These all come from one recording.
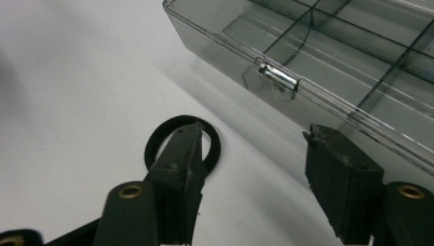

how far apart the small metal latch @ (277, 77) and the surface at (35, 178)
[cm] 17.8
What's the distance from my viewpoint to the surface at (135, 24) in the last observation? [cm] 24.5
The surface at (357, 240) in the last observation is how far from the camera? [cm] 7.0
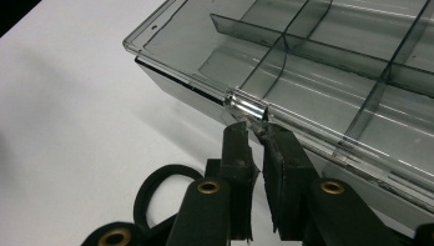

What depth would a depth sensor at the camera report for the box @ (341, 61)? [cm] 15.0
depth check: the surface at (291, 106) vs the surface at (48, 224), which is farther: surface at (48, 224)
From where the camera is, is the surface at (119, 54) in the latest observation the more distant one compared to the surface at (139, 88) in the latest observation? Yes
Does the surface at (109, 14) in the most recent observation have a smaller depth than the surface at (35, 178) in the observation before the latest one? No
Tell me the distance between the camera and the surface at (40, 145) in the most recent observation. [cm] 23.3
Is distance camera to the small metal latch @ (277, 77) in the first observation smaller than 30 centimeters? Yes
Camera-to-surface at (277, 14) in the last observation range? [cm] 20.3
